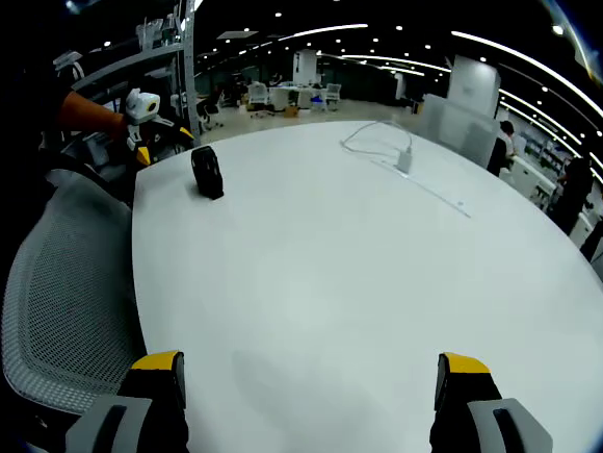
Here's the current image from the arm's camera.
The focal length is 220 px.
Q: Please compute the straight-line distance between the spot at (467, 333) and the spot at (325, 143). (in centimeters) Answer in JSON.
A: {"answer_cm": 53.2}
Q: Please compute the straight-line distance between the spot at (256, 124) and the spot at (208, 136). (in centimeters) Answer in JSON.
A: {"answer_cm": 85.7}
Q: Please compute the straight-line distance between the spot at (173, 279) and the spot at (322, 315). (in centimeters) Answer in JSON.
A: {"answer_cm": 18.2}
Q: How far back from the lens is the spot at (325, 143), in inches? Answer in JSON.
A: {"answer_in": 22.1}
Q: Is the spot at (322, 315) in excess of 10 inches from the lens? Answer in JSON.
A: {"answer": false}
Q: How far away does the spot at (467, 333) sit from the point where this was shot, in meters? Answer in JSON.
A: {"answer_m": 0.171}
